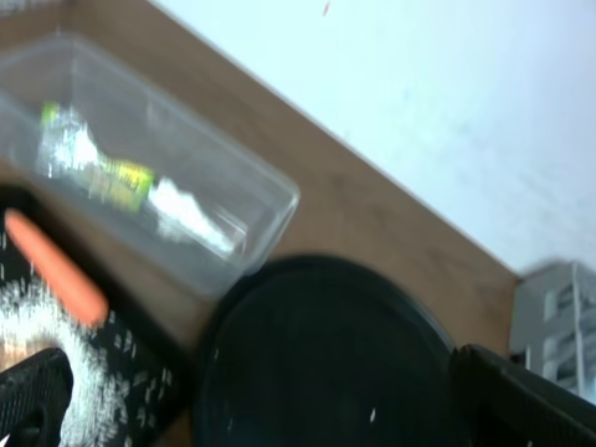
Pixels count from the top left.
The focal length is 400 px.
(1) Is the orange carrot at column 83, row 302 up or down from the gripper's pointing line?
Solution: down
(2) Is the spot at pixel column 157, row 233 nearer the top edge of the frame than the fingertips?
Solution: yes
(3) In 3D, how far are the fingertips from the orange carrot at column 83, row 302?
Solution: 30.5 centimetres
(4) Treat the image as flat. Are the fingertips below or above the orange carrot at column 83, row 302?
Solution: below
